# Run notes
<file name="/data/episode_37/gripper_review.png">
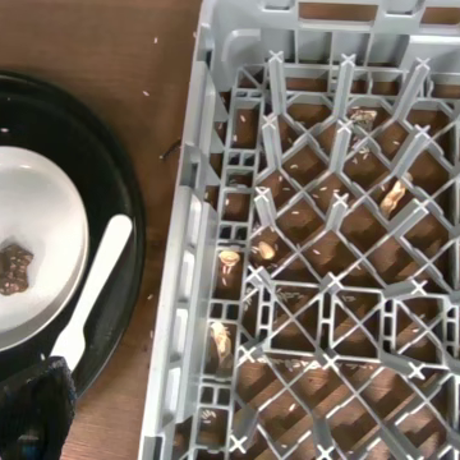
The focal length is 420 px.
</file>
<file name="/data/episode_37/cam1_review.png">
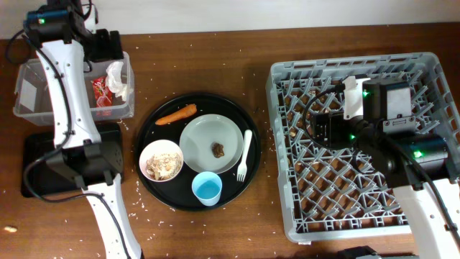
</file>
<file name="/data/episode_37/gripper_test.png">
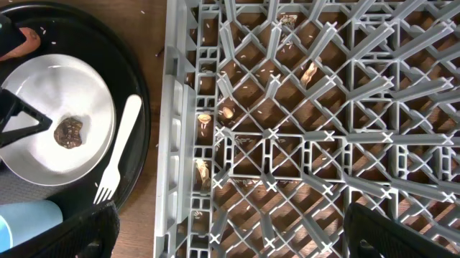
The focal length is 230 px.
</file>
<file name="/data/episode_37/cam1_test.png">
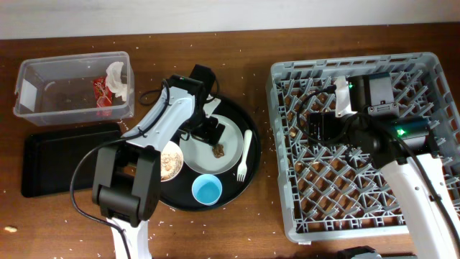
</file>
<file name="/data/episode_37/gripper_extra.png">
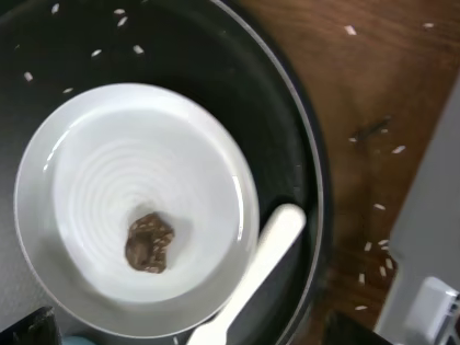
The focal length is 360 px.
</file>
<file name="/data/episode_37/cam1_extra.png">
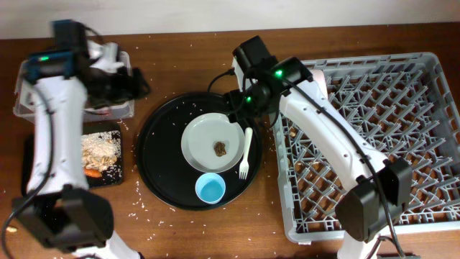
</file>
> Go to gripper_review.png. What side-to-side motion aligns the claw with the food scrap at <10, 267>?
Left: 9.0 inches
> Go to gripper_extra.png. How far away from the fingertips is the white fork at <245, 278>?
6.6 inches
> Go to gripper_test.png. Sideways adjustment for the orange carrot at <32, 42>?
Left: 11.2 inches
